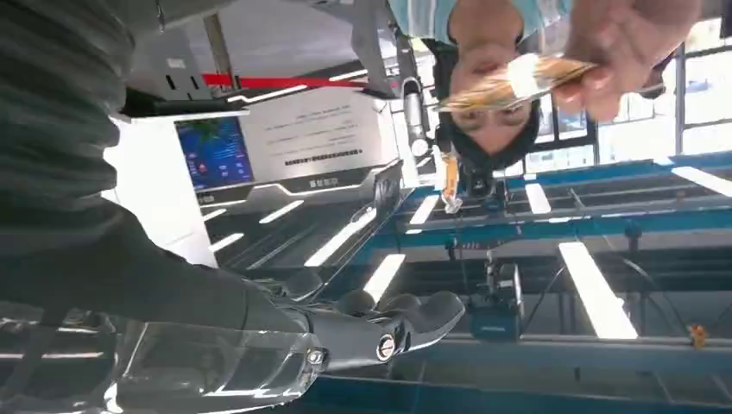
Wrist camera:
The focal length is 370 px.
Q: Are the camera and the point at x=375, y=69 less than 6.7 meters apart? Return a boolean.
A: True
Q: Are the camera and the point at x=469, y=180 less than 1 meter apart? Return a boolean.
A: False
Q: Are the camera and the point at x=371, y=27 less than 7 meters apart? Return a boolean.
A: True
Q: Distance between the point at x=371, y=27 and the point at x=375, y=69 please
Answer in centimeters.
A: 34.8
